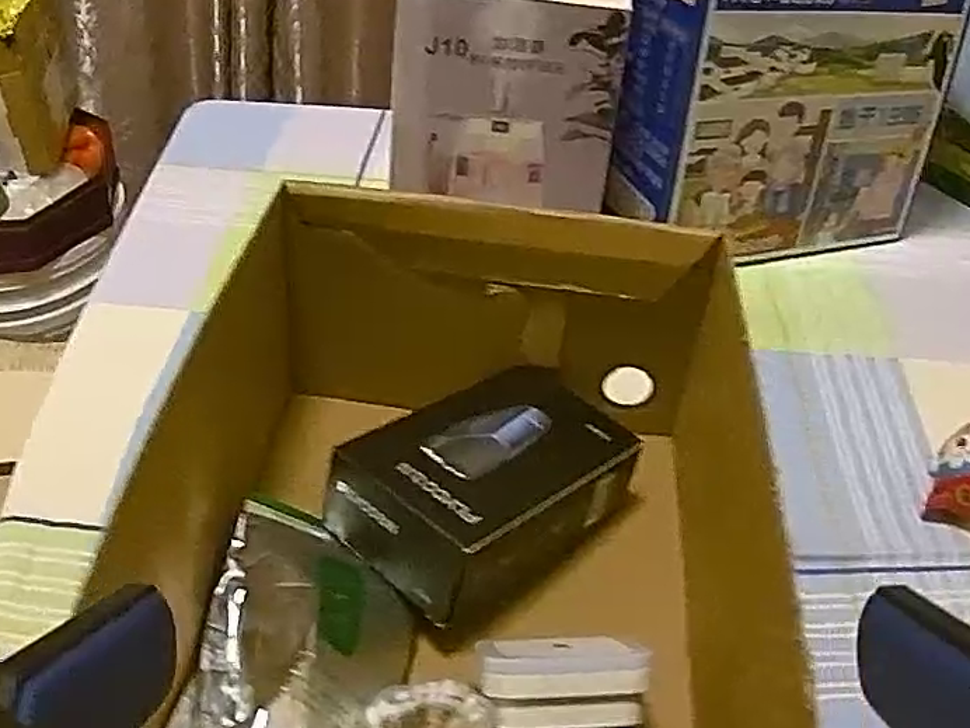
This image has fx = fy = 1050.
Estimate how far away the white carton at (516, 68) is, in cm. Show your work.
Physical size ≈ 13.4 cm
Endpoints: (392, 52), (620, 82)
Apparent size = √((620 − 392)² + (82 − 52)²) = 230 px
Distance = focal length × physical size ÷ apparent size = 1050 × 13.4 ÷ 230 = 61.2 cm
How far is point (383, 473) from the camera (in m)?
0.429
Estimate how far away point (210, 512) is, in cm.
41.4
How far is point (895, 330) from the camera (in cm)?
66.6
